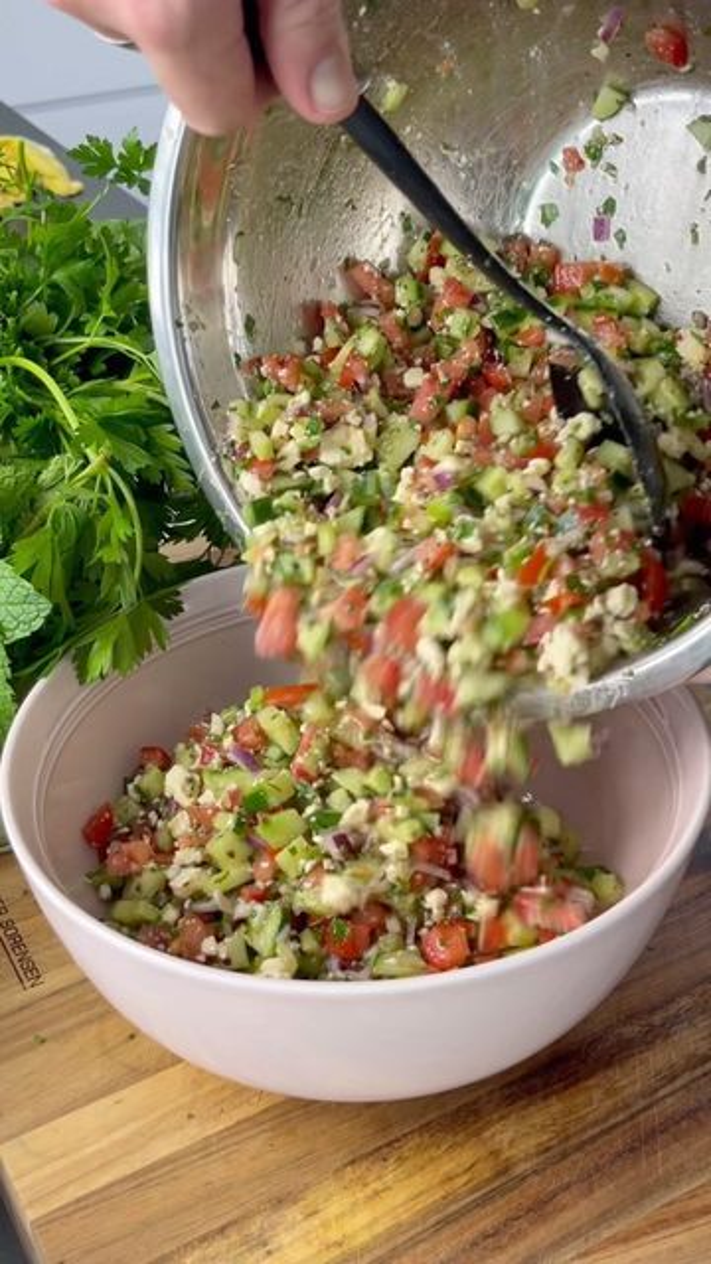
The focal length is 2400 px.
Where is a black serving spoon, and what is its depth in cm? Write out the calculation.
Location: (520, 291)
Edges: (358, 105), (666, 500)
Apparent span = sqrt((666 - 358)^2 + (500 - 105)^2) = 501 px
Physical span ≈ 18.3 cm
Depth = focal length * physical span / apparent span = 2400 * 18.3 / 501 = 87.7 cm
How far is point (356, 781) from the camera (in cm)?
91.2
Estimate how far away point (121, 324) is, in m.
1.05
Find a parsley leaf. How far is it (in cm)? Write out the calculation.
Location: (117, 160)
Edges: (70, 151), (153, 166)
Apparent span = sqrt((153 - 70)^2 + (166 - 151)^2) = 84 px
Physical span ≈ 3.8 cm
Depth = focal length * physical span / apparent span = 2400 * 3.8 / 84 = 108.6 cm
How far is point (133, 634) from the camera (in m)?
0.95
